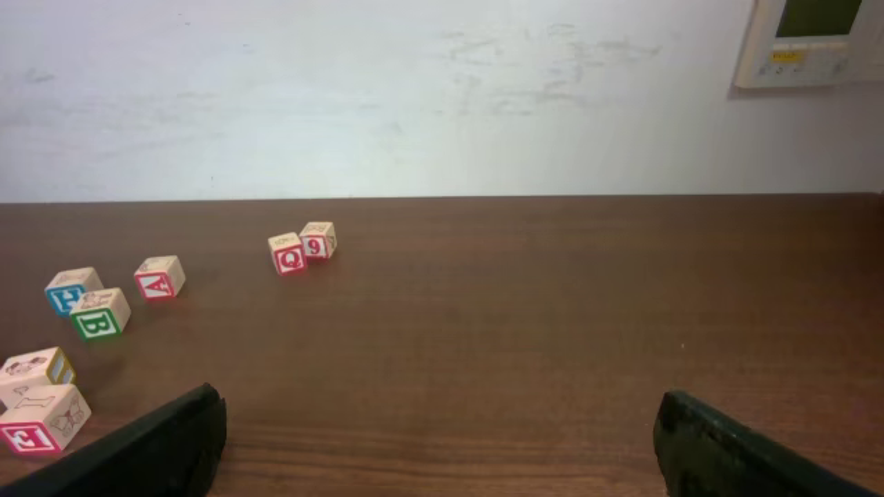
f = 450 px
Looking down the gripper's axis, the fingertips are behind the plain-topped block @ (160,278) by 29.7 centimeters.
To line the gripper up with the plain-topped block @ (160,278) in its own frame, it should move 26.4 centimeters left and 13.0 centimeters down.
